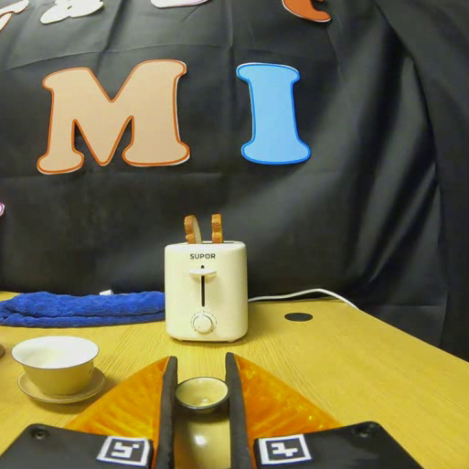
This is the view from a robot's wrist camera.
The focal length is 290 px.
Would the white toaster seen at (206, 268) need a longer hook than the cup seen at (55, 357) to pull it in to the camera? yes
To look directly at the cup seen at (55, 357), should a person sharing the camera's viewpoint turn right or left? left
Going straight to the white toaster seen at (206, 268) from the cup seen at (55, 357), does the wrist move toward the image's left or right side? right
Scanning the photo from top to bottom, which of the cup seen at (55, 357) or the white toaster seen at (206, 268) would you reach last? the cup
